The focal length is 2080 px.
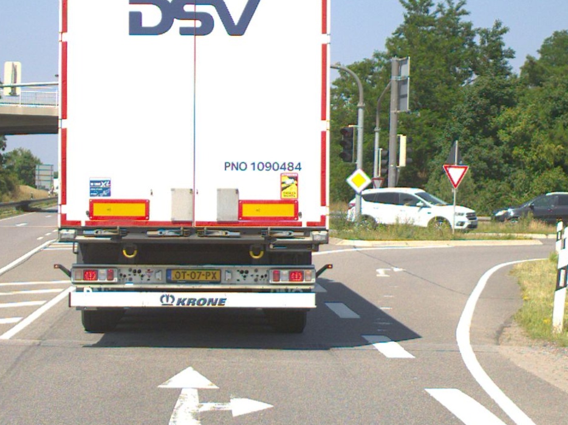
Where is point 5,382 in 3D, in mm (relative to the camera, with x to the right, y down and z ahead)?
(-2192, 1329, 16336)

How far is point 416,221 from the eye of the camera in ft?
209

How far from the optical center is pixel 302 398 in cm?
1545

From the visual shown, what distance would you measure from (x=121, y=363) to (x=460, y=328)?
238 inches

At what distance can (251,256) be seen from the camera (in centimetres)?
2142

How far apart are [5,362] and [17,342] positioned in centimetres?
212

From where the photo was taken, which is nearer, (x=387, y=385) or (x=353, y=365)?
(x=387, y=385)

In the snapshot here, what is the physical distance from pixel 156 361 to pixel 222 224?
5.17 ft

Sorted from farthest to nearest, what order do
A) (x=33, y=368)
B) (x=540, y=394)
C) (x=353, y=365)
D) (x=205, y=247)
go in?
(x=205, y=247)
(x=353, y=365)
(x=33, y=368)
(x=540, y=394)

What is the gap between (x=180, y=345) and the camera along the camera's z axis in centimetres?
2002

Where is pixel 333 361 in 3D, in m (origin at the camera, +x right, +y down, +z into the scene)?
(0.45, 1.34, 18.94)

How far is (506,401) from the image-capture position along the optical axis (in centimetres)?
1525

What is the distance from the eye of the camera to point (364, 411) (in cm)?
1436

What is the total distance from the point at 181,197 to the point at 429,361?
9.34 feet

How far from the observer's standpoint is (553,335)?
2291 centimetres

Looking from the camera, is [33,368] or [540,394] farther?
[33,368]

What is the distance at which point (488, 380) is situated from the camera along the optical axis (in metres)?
16.9

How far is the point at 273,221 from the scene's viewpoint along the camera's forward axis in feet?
63.8

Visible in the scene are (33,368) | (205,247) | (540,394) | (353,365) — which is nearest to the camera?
(540,394)

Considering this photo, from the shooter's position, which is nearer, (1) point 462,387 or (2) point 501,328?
(1) point 462,387

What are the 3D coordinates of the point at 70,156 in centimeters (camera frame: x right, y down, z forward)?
(-198, -52, 1929)

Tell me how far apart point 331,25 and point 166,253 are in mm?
3354

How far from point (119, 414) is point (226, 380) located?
8.97ft
